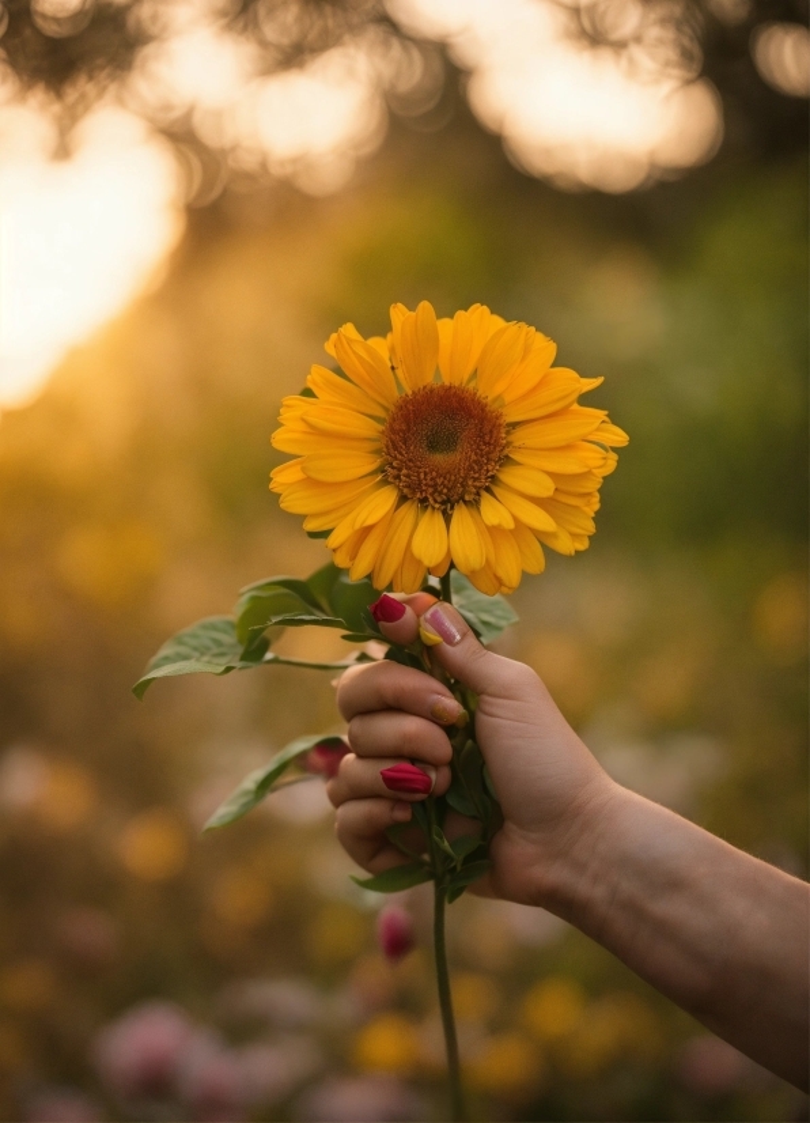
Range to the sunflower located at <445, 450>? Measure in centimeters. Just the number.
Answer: 52
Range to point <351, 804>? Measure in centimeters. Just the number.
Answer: 59
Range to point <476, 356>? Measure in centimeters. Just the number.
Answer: 53
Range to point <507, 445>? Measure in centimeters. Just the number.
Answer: 52
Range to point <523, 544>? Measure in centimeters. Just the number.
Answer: 50
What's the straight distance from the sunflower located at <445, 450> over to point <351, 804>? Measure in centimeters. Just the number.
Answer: 18
